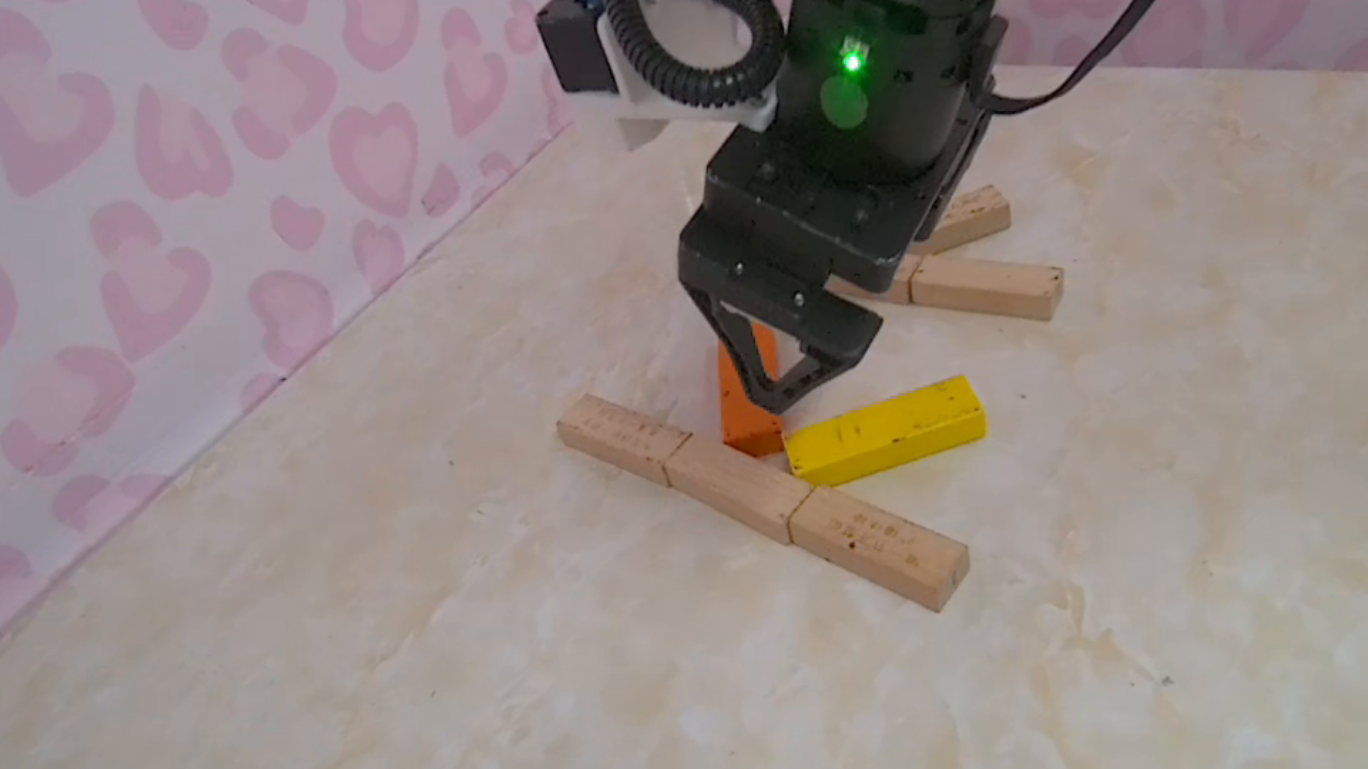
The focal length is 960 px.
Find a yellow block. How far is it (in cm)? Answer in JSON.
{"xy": [932, 420], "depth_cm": 43.7}
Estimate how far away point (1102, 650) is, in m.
0.358
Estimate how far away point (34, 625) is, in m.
0.495
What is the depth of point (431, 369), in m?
0.579
